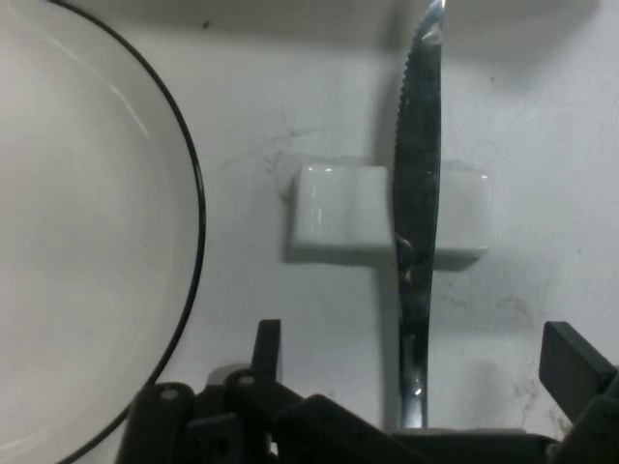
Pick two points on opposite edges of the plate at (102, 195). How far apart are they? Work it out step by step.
Actual size ≈ 14.2 cm
Opposite edges: (102, 23), (102, 438)
Apparent size = 438 − 23 = 415 px
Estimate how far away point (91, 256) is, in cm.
22.0
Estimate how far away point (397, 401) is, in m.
0.212
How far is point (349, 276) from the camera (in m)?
0.220
